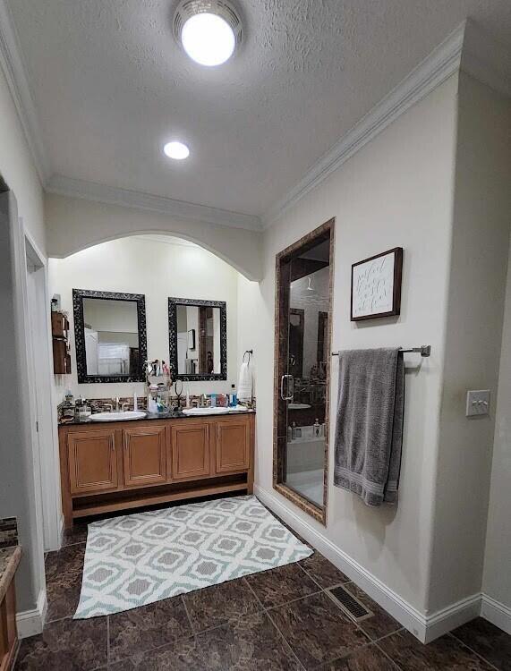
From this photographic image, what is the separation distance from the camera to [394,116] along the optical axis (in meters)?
1.64

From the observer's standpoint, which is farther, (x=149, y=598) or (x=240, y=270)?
(x=240, y=270)

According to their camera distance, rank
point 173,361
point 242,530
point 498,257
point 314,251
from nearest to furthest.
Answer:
point 498,257, point 242,530, point 314,251, point 173,361

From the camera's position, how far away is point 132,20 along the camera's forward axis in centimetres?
121

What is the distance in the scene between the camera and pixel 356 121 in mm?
1767

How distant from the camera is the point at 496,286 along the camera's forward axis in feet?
5.01

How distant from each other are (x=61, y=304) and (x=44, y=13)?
224cm

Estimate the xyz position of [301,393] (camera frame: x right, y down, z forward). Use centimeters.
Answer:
(46, 59, 312)

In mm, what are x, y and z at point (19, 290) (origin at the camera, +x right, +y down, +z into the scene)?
(-1142, -219, 1485)

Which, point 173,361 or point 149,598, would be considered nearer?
point 149,598

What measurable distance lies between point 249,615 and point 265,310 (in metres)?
2.22

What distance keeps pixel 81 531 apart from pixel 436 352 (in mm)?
2868

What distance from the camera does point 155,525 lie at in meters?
2.52

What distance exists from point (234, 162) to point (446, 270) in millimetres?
1543

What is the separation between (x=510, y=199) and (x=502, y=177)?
12cm

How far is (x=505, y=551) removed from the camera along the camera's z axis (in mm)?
1544

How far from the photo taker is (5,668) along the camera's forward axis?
4.16 feet

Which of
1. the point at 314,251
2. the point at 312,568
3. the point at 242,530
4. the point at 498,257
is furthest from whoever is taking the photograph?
the point at 314,251

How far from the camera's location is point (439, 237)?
143cm

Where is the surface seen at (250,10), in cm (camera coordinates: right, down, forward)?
(-2, -124, 117)

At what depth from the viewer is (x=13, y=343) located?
57.4 inches

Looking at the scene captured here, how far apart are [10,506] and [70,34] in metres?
2.11

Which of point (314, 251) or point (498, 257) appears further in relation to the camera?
point (314, 251)
